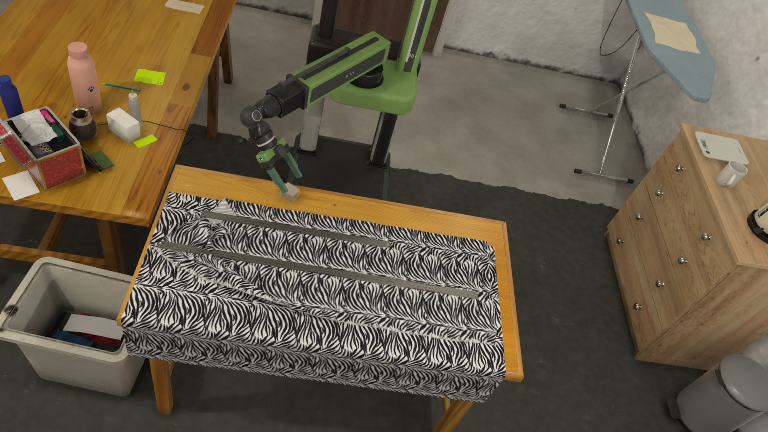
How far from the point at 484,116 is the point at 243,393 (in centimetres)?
232.7

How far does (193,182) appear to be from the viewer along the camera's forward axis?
81.83 inches

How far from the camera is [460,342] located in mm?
1891

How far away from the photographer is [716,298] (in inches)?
99.06

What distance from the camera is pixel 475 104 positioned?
3965 mm

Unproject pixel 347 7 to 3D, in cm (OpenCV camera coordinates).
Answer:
(-23.8, -136.2, 399.3)

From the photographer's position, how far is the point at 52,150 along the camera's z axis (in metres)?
1.871

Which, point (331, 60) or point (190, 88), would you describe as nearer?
point (331, 60)

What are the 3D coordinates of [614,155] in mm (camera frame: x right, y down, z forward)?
(1479, -388, 3924)

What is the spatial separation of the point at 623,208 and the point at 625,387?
0.943 meters

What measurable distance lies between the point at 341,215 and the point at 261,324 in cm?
50.7

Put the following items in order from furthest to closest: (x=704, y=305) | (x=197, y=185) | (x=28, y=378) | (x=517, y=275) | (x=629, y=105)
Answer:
(x=629, y=105) > (x=517, y=275) > (x=704, y=305) > (x=28, y=378) > (x=197, y=185)

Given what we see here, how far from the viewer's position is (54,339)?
200.5 cm

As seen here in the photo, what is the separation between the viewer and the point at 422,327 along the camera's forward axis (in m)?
1.897

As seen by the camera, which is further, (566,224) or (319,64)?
(566,224)

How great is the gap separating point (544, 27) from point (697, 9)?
93.4cm

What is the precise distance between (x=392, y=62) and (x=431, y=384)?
4.269 feet

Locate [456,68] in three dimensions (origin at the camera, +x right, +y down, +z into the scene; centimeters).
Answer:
(49.6, -100.9, 418.2)

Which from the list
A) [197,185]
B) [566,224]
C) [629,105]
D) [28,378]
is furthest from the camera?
[629,105]

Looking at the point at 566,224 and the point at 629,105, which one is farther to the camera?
the point at 629,105

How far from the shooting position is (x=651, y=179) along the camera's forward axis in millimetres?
3017

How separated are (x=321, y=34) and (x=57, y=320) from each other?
149.7 centimetres

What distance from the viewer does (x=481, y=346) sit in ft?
6.226
